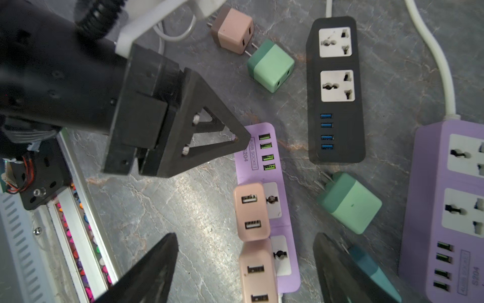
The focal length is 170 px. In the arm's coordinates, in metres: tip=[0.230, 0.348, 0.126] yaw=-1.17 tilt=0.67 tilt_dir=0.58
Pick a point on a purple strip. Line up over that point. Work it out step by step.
Purple strip: pixel (264, 157)
Spot straight below the gripper: (249, 225)
Gap right in the picture ≈ 0.013 m
Gap up in the picture ≈ 0.055 m
Picture right, in the arm's axes = (cos(yaw), sin(yaw)) = (cos(-1.17), sin(-1.17)) = (0.390, -0.921)
Picture up, in the arm's axes = (-sin(yaw), cos(yaw)) = (0.921, 0.390)
Move = gap right · picture right + gap up · picture up = 0.013 · (0.390, -0.921) + 0.055 · (0.921, 0.390) = (0.056, 0.009) m
New position = tip + move = (0.230, 0.348) + (0.056, 0.009) = (0.286, 0.357) m
Distance to move = √(0.056² + 0.009²) = 0.057 m
Lined up to begin with (within 0.02 m)? 0.057 ≥ 0.02, so no
